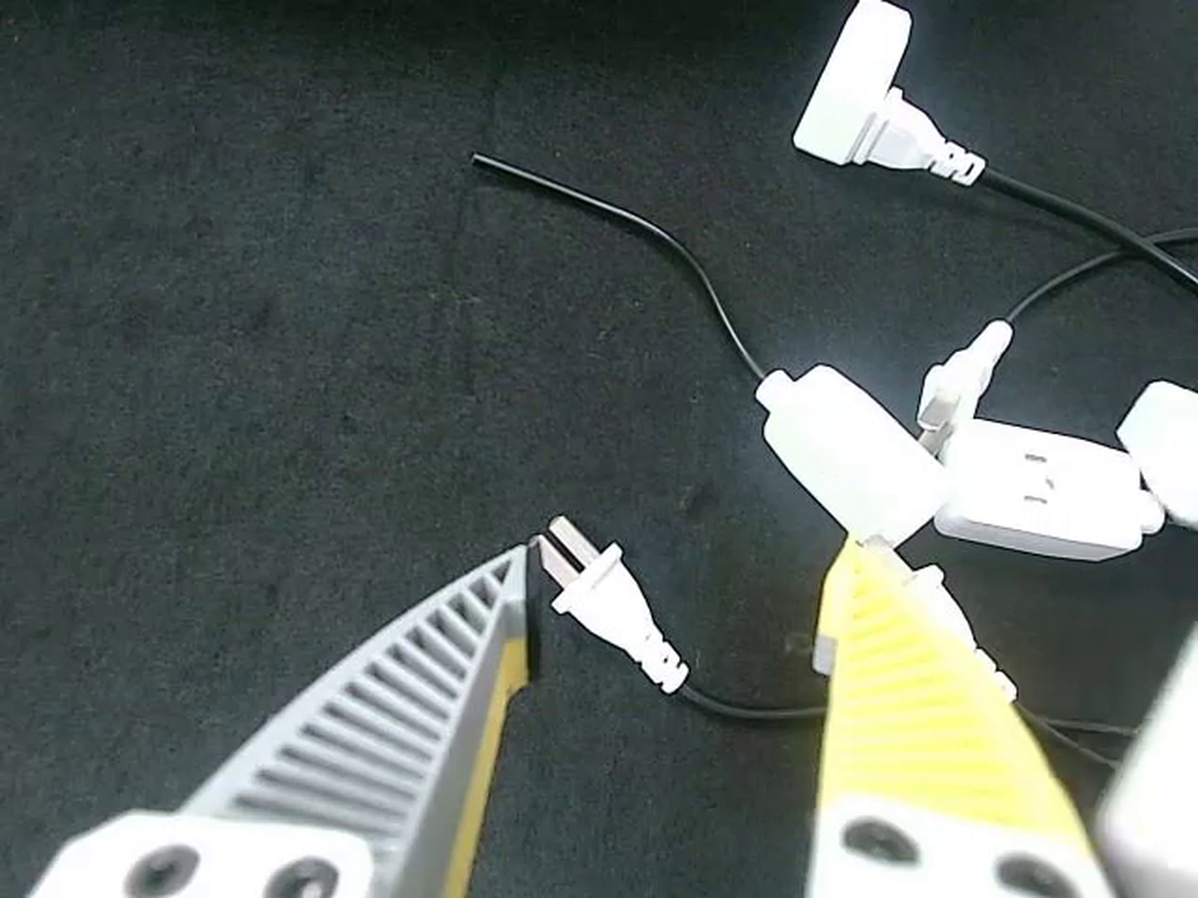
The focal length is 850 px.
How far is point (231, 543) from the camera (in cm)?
23.6
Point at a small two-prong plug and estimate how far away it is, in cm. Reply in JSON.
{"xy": [605, 595], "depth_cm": 22.3}
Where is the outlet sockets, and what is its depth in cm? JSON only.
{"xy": [1041, 489], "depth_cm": 22.8}
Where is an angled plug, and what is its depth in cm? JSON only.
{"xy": [876, 103], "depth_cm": 26.9}
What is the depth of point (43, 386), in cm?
25.1
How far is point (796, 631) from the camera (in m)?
0.231
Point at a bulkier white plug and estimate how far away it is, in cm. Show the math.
Position in the image: (847, 451)
Edge pixels: (771, 375), (922, 525)
Size in pixels = √((922 - 771)² + (525 - 375)²) = 213 px
Real size ≈ 5.7 cm
Depth = focal length × real size / size in pixels = 850 × 5.7 / 213 = 22.7 cm
